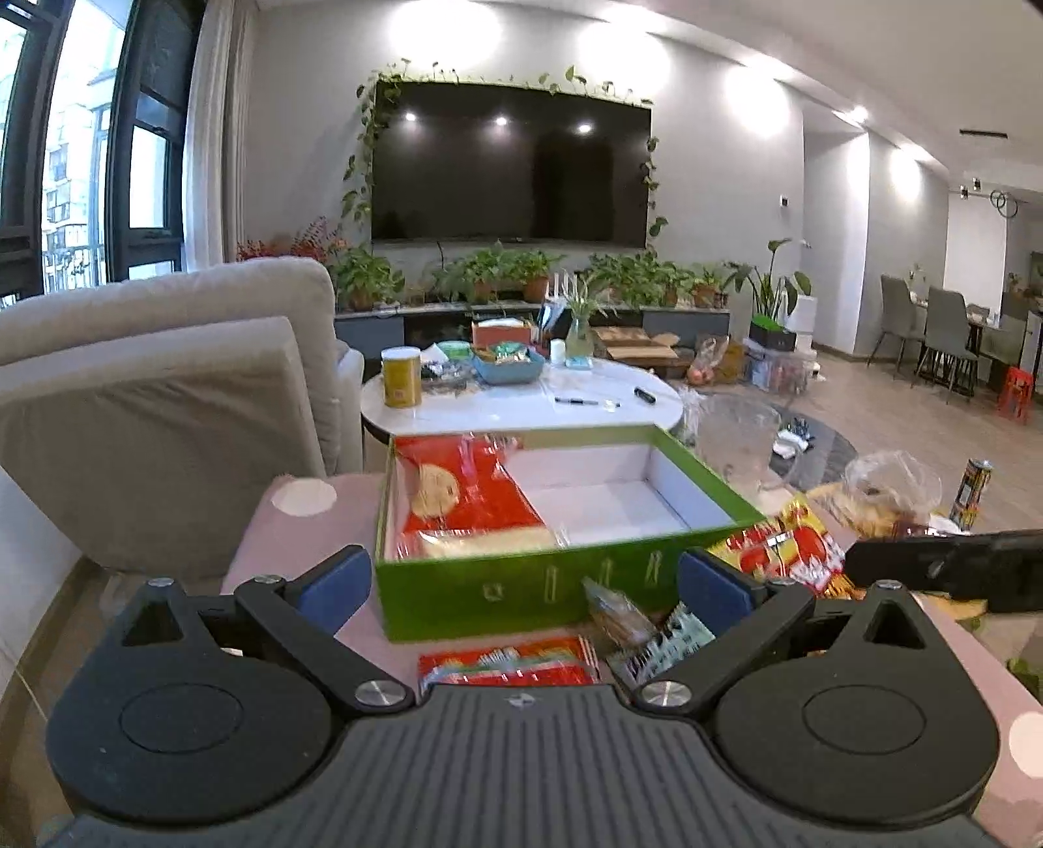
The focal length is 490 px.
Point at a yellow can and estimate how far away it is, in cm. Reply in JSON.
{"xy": [399, 363], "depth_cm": 100.2}
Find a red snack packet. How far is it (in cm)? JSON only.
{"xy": [566, 661], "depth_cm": 26.5}
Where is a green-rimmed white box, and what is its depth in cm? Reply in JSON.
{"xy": [628, 496], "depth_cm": 50.0}
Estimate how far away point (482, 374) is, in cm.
118.4
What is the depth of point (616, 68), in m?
2.272
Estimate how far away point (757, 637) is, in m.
0.072
